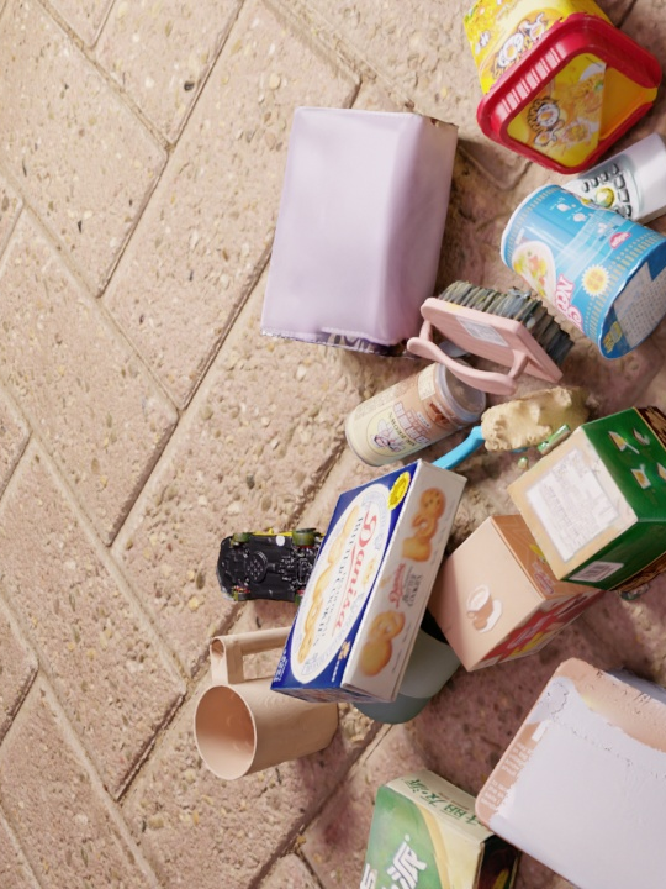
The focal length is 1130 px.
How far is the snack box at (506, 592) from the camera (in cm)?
86.1
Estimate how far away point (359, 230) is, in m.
0.90
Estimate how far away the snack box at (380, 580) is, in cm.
89.7
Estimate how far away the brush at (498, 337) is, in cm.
86.3
